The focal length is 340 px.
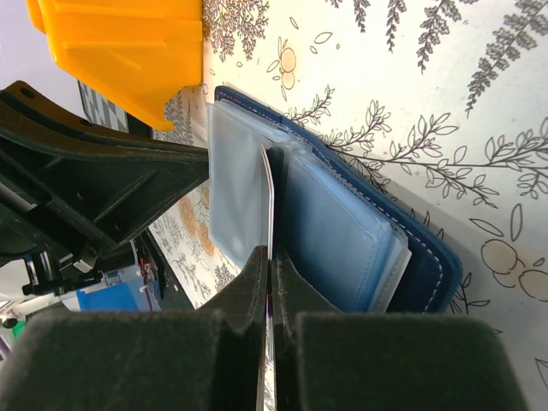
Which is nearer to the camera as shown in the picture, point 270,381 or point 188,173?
point 270,381

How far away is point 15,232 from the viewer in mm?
192

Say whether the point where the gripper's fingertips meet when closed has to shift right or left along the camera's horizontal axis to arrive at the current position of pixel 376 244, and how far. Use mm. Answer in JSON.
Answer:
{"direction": "right", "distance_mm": 32}

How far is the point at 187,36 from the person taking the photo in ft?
0.602

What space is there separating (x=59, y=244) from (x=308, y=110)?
0.521 ft

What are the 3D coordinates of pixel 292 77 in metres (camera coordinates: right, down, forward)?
(0.007, -0.055, 0.140)

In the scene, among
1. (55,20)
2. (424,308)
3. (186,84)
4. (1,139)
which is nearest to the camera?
(424,308)

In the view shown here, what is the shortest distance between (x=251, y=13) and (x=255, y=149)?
0.203 feet

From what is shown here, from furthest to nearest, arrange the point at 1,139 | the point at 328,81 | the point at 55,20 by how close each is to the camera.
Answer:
the point at 1,139
the point at 55,20
the point at 328,81

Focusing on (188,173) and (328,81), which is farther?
(188,173)

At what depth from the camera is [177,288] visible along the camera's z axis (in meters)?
0.414

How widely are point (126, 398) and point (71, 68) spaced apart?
0.175 meters

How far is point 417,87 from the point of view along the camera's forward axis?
0.315 ft

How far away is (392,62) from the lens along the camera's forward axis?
0.330 feet

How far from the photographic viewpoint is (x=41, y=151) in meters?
0.170

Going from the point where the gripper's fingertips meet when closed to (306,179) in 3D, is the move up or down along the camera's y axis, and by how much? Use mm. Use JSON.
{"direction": "up", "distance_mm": 31}

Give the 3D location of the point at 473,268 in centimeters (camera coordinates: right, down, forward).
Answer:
(5.7, 1.7, 9.5)

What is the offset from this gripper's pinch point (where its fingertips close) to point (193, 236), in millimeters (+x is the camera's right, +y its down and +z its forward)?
(-72, 5, 152)

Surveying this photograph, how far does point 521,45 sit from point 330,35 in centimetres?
6.1

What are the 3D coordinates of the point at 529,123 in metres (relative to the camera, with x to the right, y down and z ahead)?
(0.058, -0.020, 0.076)

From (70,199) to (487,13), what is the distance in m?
0.203

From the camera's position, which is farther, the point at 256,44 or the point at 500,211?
the point at 256,44

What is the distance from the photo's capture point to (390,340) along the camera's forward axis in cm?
3.2

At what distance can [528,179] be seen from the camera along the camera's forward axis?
7.9cm

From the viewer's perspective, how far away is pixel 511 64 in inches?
3.00

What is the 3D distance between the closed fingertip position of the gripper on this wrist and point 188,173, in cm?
9.1
